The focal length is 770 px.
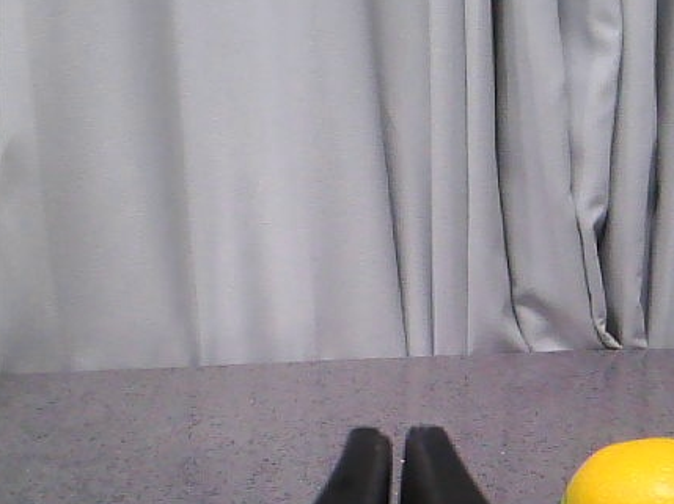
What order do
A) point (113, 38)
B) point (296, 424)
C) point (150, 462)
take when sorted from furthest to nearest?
1. point (113, 38)
2. point (296, 424)
3. point (150, 462)

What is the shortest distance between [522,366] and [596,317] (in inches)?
3.51

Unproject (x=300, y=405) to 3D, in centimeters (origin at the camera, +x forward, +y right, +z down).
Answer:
(63.6, -2.9, 12.6)

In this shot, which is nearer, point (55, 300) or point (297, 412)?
point (297, 412)

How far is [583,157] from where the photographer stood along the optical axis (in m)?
0.67

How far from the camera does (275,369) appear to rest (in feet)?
2.34

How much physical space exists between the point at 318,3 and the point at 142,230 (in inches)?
9.80

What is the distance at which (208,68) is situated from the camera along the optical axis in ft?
2.31

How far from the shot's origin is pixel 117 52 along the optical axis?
66.2cm

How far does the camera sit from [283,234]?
0.71 m

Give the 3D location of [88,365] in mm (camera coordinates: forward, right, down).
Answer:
(735, -227, 104)

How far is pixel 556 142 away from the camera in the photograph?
2.175 feet

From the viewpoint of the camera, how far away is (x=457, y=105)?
66.3cm

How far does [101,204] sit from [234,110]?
14.2 centimetres

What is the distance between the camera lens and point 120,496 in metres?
0.51

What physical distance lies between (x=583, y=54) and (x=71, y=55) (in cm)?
42.8

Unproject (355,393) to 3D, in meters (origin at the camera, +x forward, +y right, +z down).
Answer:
(0.654, 0.016, 0.120)

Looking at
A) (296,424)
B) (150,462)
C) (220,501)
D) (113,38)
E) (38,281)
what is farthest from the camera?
(38,281)

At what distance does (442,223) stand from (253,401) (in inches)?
8.91

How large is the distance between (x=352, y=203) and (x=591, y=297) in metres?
0.24

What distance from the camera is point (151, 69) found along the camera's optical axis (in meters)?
0.68

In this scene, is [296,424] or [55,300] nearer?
[296,424]

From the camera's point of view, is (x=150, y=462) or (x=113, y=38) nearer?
(x=150, y=462)
